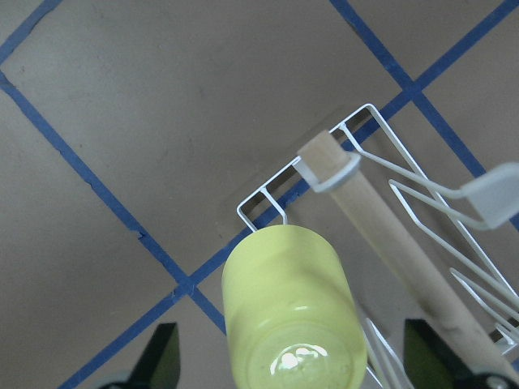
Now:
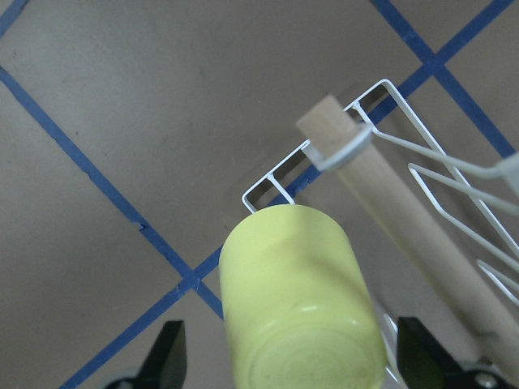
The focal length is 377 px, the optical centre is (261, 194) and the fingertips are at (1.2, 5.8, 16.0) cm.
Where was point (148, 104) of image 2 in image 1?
[150, 121]
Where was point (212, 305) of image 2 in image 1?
[206, 310]
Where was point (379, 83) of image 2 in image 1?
[364, 107]
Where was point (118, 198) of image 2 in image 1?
[119, 207]
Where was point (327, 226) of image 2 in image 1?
[316, 238]
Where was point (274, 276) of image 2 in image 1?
[271, 283]
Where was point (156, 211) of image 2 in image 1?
[155, 220]
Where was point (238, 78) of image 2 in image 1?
[235, 98]
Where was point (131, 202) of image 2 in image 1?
[131, 211]
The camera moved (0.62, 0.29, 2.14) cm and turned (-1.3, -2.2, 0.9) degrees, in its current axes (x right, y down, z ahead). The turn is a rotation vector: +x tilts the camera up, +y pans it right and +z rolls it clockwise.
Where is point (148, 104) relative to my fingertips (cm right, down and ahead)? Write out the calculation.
In image 1: (150, 121)
Lens distortion: small
With the camera's turn undone = (150, 121) rotated by (1.3, 2.2, -0.9) degrees = (164, 115)
Shift in x = 164 - 148 = 16 px
Pixels from centre = 164 - 261 = -97 px
Depth = (focal length * move right - pixels from centre * move ahead) / shift = (377 * 0.62 - (-97) * 2.14) / 16 = (233.74 - (-207.58)) / 16 = 441.32 / 16 = 27.6 cm
Right of the camera = (x - centre x) * depth / focal length = (148 - 261) * 27.6 / 377 = -8.3 cm
Down from the camera = (y - centre y) * depth / focal length = (104 - 194) * 27.6 / 377 = -6.6 cm
From the fingertips = (right, down, depth) - fingertips = (-8.3, -6.6, 27.6) - (1.2, 5.8, 16.0) = (-9.5, -12.4, 11.6) cm
If I closed now, would that point be between the fingertips? no
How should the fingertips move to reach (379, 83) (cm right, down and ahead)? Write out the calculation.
In image 1: (364, 107)
Lens distortion: small
With the camera's turn undone = (364, 107) rotated by (1.3, 2.2, -0.9) degrees = (379, 95)
Shift in y = 95 - 83 = 12 px
Pixels from centre = 95 - 194 = -99 px
Depth = (focal length * move down - pixels from centre * move ahead) / shift = (377 * 0.29 - (-99) * 2.14) / 12 = (109.33 - (-211.86)) / 12 = 321.19 / 12 = 26.8 cm
Right of the camera = (x - centre x) * depth / focal length = (379 - 261) * 26.8 / 377 = 8.4 cm
Down from the camera = (y - centre y) * depth / focal length = (83 - 194) * 26.8 / 377 = -7.9 cm
From the fingertips = (right, down, depth) - fingertips = (8.4, -7.9, 26.8) - (1.2, 5.8, 16.0) = (7.2, -13.7, 10.8) cm
If I closed now, would that point be between the fingertips? no
